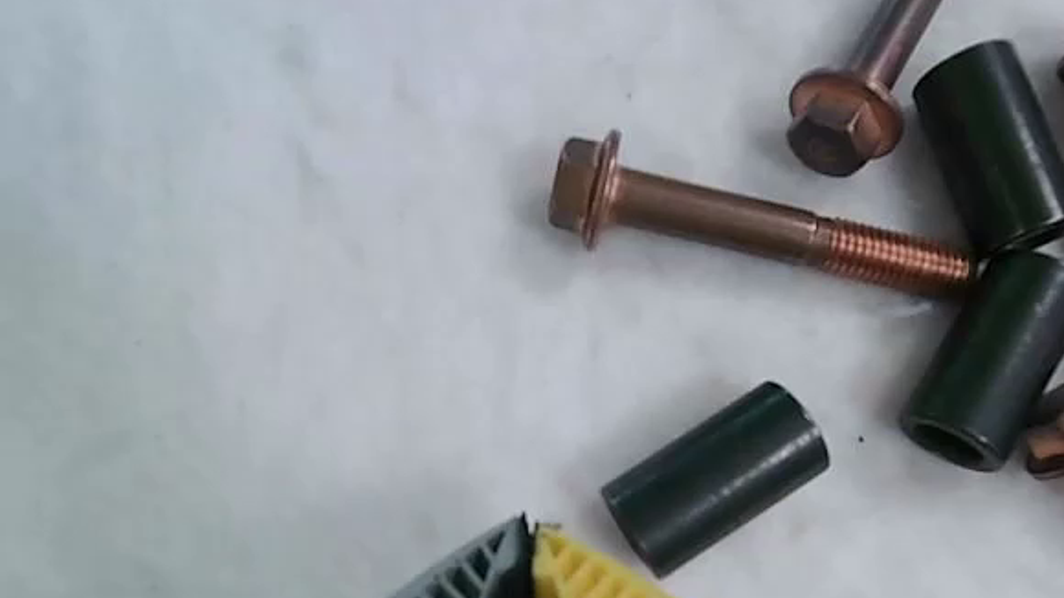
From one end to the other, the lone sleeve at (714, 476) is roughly 38 millimeters.
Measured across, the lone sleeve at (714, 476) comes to 19 millimeters.
